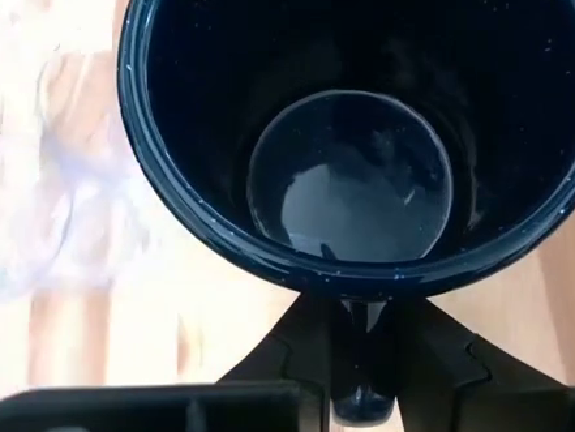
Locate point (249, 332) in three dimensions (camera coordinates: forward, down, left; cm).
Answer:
(24.1, 6.6, 2.1)

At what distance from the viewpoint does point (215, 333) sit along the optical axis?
0.799 ft

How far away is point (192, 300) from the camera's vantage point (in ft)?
0.817

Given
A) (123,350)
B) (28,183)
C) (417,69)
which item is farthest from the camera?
(28,183)

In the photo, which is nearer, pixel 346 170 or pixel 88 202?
pixel 346 170

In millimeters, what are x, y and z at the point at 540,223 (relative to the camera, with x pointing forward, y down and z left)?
(68, 1, -43)

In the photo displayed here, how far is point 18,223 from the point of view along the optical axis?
276 millimetres

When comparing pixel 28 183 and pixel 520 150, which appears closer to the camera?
pixel 520 150

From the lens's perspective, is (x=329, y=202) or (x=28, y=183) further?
(x=28, y=183)

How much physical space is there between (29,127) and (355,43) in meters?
0.246

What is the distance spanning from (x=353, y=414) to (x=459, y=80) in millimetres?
92

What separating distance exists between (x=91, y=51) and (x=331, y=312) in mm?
277

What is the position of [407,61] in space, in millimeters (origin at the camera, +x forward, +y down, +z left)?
(123, -46, -36)

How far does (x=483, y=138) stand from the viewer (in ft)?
0.368

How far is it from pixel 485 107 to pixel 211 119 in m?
0.074

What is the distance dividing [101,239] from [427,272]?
239 millimetres

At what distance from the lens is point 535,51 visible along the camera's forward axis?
0.092 meters

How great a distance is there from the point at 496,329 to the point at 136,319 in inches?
8.02

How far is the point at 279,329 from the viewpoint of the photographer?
3.03 inches

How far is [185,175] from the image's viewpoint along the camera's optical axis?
8.0 cm

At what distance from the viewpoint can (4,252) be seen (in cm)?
27.4

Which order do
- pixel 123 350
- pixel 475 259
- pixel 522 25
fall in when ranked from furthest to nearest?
pixel 123 350 → pixel 522 25 → pixel 475 259

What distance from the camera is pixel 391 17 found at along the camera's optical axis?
0.116 m
